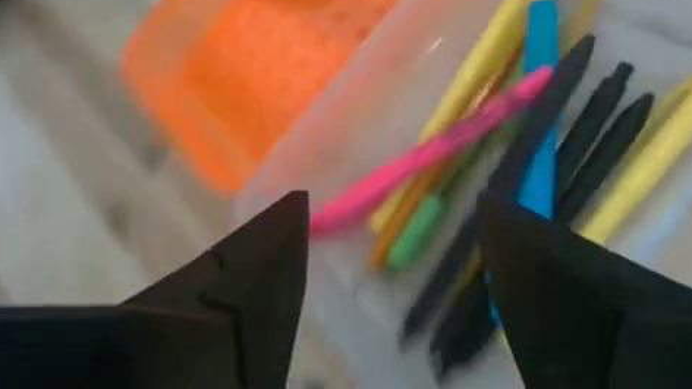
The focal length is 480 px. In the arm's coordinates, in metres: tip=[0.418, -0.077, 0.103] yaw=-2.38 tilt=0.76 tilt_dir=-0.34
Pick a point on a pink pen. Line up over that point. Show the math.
Pink pen: at (443, 147)
Where the gripper would land: (476, 243)
Gap right in the picture ≈ -0.009 m
Gap up in the picture ≈ 0.040 m
Picture right, in the arm's axes = (cos(yaw), sin(yaw)) = (cos(-2.38), sin(-2.38)) = (-0.724, -0.690)
Picture up, in the arm's axes = (-sin(yaw), cos(yaw)) = (0.690, -0.724)
Move = gap right × picture right + gap up × picture up = -0.009 × (-0.724, -0.690) + 0.040 × (0.690, -0.724) = (0.034, -0.023) m
Goal = tip + move = (0.418, -0.077) + (0.034, -0.023) = (0.452, -0.100) m
Length of the move = √(0.034² + (-0.023)²) = 0.041 m
Lined up already (within 0.02 m)? 0.041 ≥ 0.02, so no
